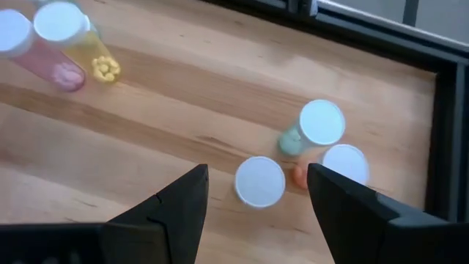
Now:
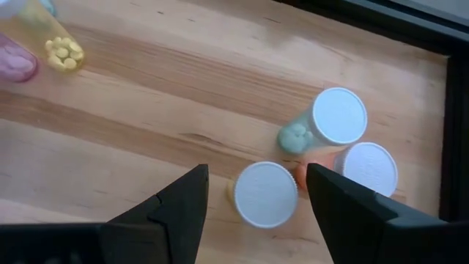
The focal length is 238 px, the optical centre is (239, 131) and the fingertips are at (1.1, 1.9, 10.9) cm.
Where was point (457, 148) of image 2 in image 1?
[440, 155]
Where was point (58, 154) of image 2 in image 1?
[97, 150]
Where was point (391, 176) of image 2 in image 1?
[363, 171]
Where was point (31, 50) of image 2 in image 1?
[82, 66]
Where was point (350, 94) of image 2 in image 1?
[331, 105]
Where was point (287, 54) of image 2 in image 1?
[289, 71]
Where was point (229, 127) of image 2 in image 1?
[236, 132]
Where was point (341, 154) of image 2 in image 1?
[323, 153]
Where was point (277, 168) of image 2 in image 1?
[269, 161]
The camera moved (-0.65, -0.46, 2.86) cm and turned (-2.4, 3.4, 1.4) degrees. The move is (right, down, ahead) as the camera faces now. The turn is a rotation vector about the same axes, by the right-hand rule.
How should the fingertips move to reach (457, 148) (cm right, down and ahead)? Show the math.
In image 1: (440, 155)
Lens distortion: small
Without the rotation = (440, 155) rotated by (2.4, -3.4, -1.4) degrees = (417, 140)
Shift in x = 417 − 457 = -40 px
Pixels from centre = 417 − 239 = 178 px
Depth = (focal length × move right − pixels from centre × move ahead) / shift = (238 × (-0.65) − 178 × 2.86) / (-40) = (-154.7 − 509.08) / (-40) = -663.78 / (-40) = 16.6 cm
Right of the camera ≈ 15.4 cm
Down from the camera ≈ 1.2 cm
From the fingertips = (right, down, depth) − fingertips = (15.4, 1.2, 16.6) − (1.1, 1.9, 10.9) = (14.3, -0.7, 5.7) cm
Would closing now pinch that exact spot? no
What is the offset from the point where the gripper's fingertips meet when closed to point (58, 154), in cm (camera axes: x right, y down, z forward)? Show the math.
In image 1: (97, 150)
Lens distortion: small
Without the rotation = (97, 150) rotated by (2.4, -3.4, -1.4) degrees = (78, 144)
Shift in x = 78 − 58 = 20 px
Pixels from centre = 78 − 239 = -161 px
Depth = (focal length × move right − pixels from centre × move ahead) / shift = (238 × (-0.65) − (-161) × 2.86) / 20 = (-154.7 − (-460.46)) / 20 = 305.76 / 20 = 15.3 cm
Right of the camera = (x − centre x) × depth / focal length = (58 − 239) × 15.3 / 238 = -11.6 cm
Down from the camera = (y − centre y) × depth / focal length = (154 − 131) × 15.3 / 238 = 1.5 cm
From the fingertips = (right, down, depth) − fingertips = (-11.6, 1.5, 15.3) − (1.1, 1.9, 10.9) = (-12.7, -0.4, 4.4) cm
Would closing now pinch that exact spot? no
